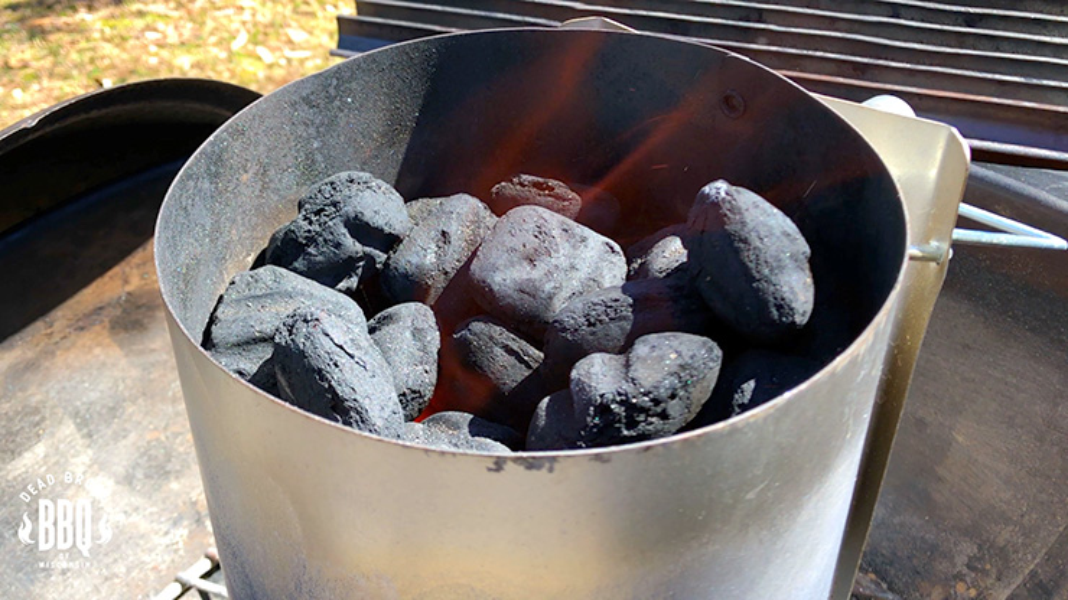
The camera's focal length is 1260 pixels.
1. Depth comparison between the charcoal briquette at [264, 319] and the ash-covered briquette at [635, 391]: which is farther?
charcoal briquette
